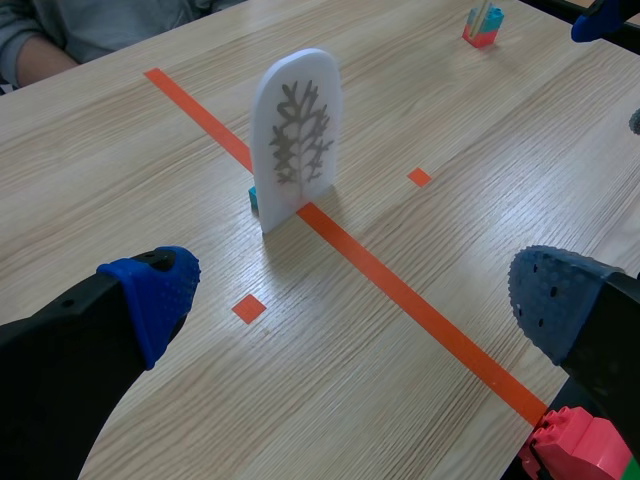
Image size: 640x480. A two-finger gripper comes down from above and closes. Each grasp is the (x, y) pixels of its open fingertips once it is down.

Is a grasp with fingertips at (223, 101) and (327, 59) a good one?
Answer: No

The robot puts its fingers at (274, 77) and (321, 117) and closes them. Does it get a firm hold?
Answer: Yes

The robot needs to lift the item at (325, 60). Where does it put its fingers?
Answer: [[242, 121], [347, 74]]

